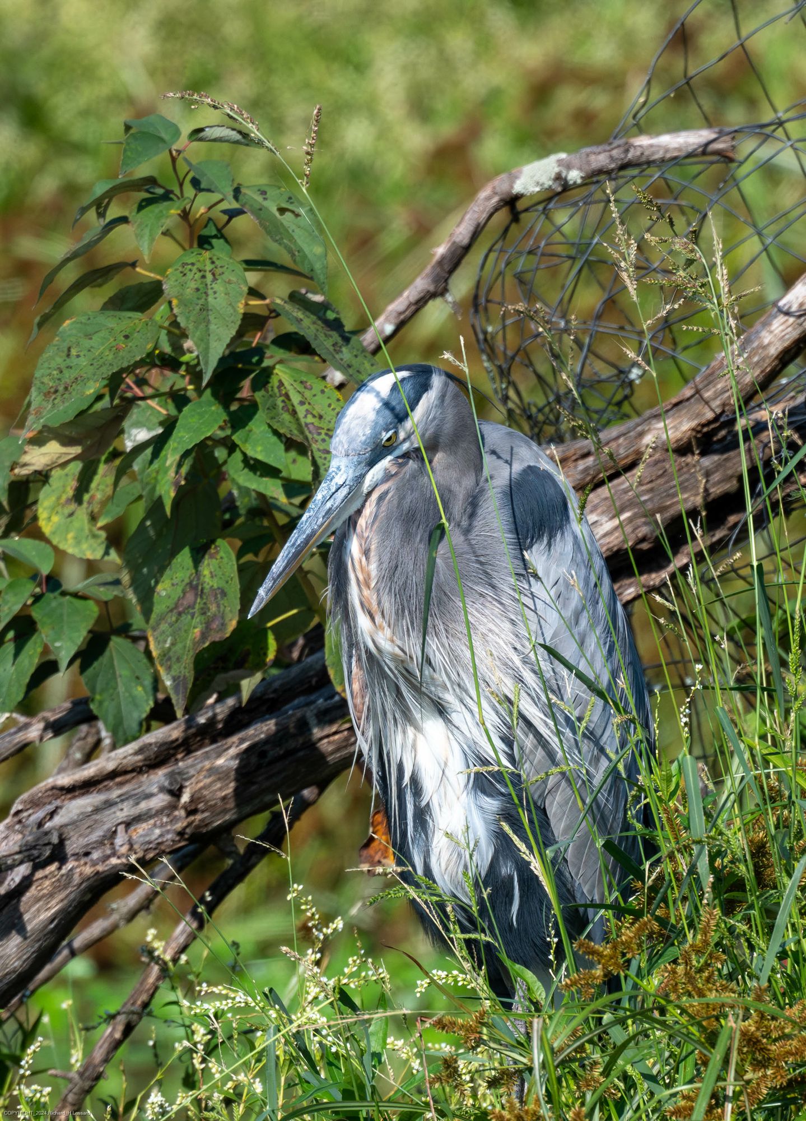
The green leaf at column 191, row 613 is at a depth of 48.8 in.
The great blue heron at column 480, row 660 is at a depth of 48.9 in.
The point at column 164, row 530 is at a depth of 50.9 in.
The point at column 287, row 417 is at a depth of 48.2 in.
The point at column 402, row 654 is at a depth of 49.4 in.
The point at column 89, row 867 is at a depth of 50.4 in.
